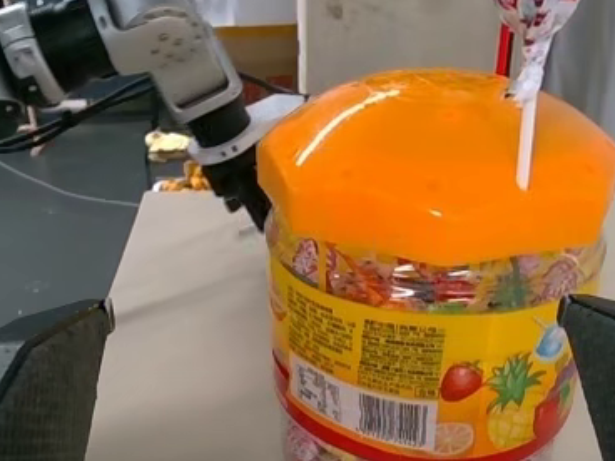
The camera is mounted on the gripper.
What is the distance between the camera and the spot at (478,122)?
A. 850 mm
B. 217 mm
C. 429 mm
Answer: B
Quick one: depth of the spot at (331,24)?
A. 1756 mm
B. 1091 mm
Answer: B
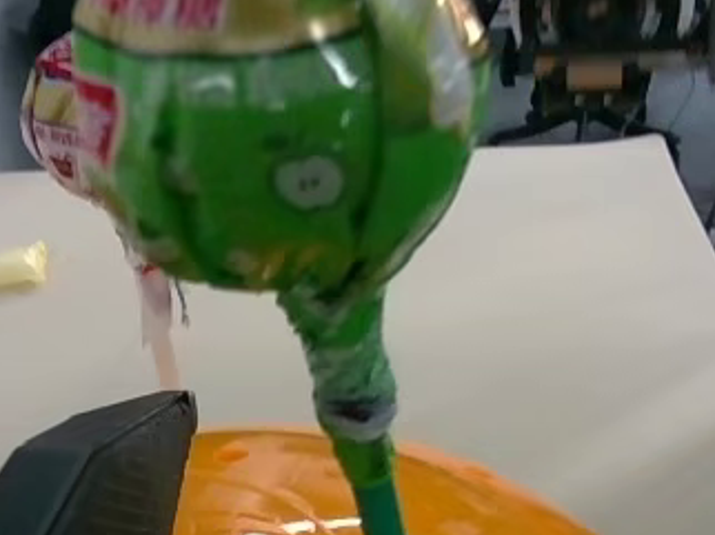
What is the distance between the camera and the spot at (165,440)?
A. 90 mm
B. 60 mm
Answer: A
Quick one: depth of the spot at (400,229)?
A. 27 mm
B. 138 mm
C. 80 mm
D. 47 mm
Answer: C
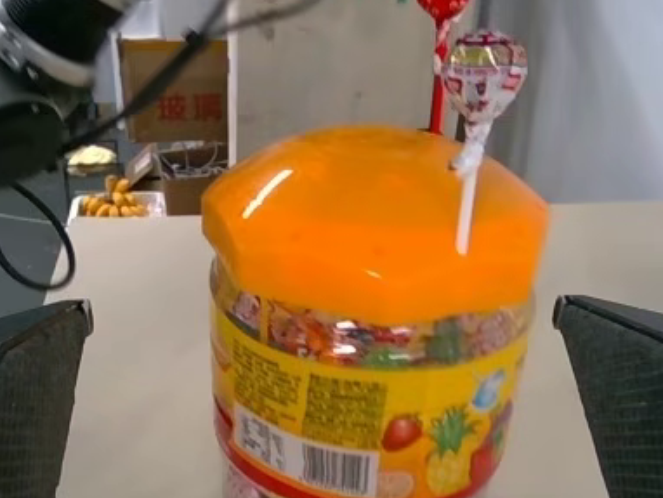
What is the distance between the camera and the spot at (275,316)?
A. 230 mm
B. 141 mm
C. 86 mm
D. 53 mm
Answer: A
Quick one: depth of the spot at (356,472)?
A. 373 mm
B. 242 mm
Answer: B
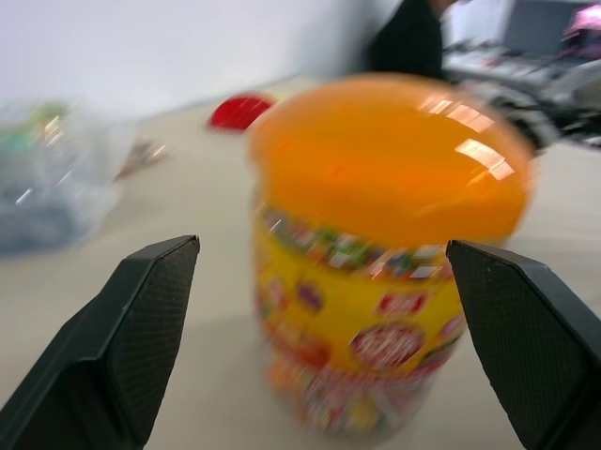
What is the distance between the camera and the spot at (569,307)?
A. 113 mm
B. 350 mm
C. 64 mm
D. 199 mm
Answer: C
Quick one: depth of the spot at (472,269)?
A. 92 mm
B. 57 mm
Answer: A
